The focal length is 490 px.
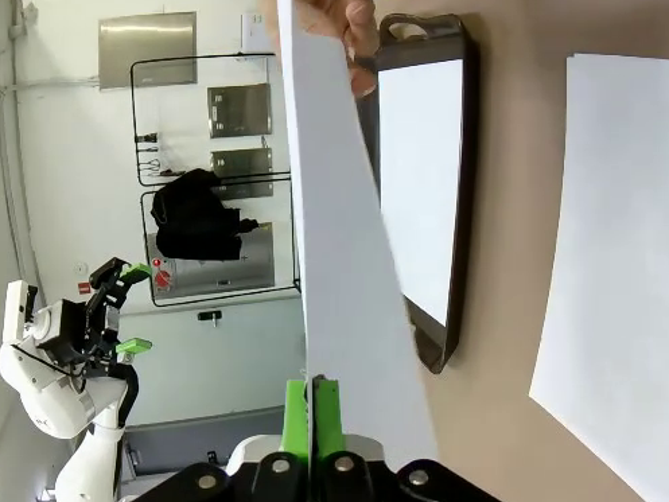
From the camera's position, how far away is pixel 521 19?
0.362 m

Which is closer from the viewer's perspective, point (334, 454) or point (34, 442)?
point (334, 454)

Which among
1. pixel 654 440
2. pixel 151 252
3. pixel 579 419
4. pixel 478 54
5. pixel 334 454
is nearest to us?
pixel 334 454

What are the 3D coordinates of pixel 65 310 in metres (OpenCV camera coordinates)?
(-0.329, 0.071, 0.527)

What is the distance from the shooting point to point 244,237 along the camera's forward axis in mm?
4247

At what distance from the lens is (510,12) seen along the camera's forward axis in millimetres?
375

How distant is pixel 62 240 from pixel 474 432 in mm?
4026

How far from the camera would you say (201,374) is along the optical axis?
4421 millimetres

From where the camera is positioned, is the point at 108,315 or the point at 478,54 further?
the point at 108,315

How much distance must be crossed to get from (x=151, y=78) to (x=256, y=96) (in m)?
0.882

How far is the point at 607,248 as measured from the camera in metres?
0.314

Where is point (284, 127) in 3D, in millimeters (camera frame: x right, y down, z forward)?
(-413, -1046, 3986)

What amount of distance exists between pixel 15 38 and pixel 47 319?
388.8 centimetres

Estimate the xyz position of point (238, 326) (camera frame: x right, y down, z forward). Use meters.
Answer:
(-0.883, 0.698, 4.395)

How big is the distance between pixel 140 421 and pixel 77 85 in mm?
3235

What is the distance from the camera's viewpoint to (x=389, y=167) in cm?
64.9

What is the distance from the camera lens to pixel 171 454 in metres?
4.474

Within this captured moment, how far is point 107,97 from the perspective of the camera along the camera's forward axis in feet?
11.433

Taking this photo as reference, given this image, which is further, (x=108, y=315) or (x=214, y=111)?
(x=214, y=111)

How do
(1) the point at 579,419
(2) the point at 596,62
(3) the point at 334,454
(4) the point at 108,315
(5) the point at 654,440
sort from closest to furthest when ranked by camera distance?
(3) the point at 334,454 → (5) the point at 654,440 → (2) the point at 596,62 → (1) the point at 579,419 → (4) the point at 108,315

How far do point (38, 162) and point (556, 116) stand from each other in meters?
4.104

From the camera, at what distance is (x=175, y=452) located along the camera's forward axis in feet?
14.725

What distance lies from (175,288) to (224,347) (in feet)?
2.397
